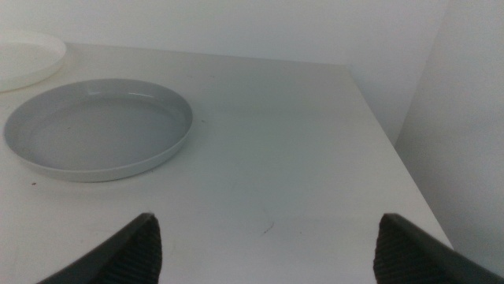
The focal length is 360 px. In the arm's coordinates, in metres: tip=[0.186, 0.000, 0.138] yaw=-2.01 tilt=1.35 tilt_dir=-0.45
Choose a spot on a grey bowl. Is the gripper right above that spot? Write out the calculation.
Grey bowl: at (98, 136)
Where the gripper would land: below the picture
Error right in the picture ≈ -0.165 m
Error up in the picture ≈ 0.244 m
Picture right, in the arm's axes = (cos(yaw), sin(yaw)) = (cos(-2.01), sin(-2.01)) = (-0.425, -0.905)
Picture up, in the arm's axes = (-sin(yaw), cos(yaw)) = (0.905, -0.425)
Move = error right × picture right + error up × picture up = -0.165 × (-0.425, -0.905) + 0.244 × (0.905, -0.425) = (0.291, 0.046) m
New position = tip + move = (0.186, 0.000) + (0.291, 0.046) = (0.477, 0.046) m
Distance to move = √(0.291² + 0.046²) = 0.295 m
Lined up (within 0.02 m)? 0.295 ≥ 0.02, so no
